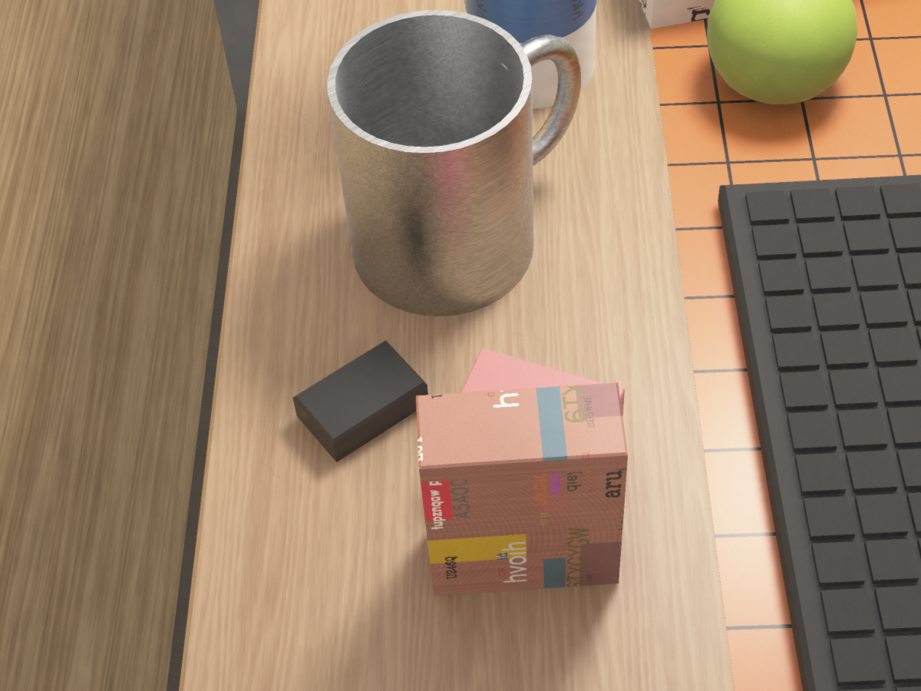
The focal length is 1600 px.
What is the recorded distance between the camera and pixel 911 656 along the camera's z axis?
0.546m

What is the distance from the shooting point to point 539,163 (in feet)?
2.352

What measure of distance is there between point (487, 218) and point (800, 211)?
0.139 meters

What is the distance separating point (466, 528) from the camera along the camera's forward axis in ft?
1.803

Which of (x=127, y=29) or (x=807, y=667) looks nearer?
(x=807, y=667)

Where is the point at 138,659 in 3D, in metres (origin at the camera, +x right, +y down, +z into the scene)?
(-0.297, 0.290, 1.472)

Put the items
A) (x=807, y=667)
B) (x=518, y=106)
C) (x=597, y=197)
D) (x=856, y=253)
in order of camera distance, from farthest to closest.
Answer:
1. (x=597, y=197)
2. (x=856, y=253)
3. (x=518, y=106)
4. (x=807, y=667)

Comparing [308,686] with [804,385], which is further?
[804,385]

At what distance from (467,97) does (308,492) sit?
0.179 m

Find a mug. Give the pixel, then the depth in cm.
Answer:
(450,196), 60.9 cm

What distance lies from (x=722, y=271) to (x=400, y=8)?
0.731ft

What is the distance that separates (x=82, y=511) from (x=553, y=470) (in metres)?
0.849

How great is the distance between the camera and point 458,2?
0.785 metres

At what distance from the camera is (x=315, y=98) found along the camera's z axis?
748mm

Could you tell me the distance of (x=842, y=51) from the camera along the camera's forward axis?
69.7 cm

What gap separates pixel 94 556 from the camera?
52.29 inches

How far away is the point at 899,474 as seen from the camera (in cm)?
59.3

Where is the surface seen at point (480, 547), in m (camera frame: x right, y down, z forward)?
(0.007, 0.071, 0.561)
